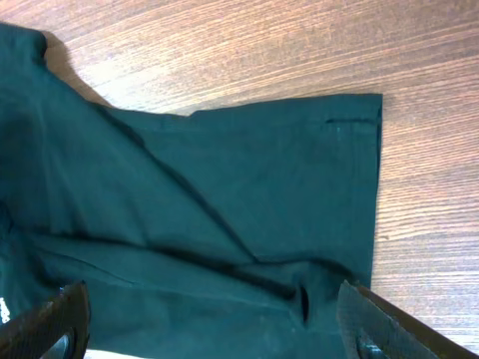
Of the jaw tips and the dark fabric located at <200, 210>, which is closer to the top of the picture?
the dark fabric located at <200, 210>
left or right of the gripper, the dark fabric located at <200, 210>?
left
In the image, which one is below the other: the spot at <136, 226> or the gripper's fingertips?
the gripper's fingertips
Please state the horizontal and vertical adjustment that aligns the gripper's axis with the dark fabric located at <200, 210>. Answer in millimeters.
left by 22 and down by 95
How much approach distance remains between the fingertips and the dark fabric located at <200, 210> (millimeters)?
213
